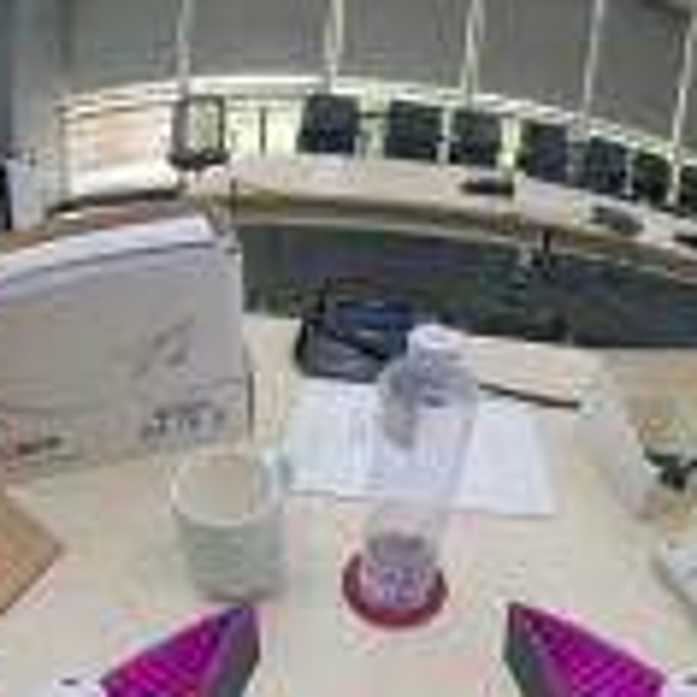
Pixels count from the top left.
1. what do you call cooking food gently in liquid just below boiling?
simmering
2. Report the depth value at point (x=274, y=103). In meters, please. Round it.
around 4.5 m
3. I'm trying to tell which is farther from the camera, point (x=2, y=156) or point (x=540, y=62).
point (x=540, y=62)
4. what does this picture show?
a gripper's view of a conference room table with a pale mug, a clear bottle and some boxes on it.
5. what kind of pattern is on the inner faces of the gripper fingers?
ridged stripes
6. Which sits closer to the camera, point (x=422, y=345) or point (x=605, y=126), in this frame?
point (x=422, y=345)
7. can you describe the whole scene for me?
it's a meeting room with a light wooden table up close, holding a mug, a clear plastic bottle, some paper and a few boxes. a black device with a blue screen sits behind the bottle, and another long table with a row of dark chairs is in the background. two purple gripper fingers poke in at the bottom.
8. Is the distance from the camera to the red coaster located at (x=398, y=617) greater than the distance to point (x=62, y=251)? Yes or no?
no
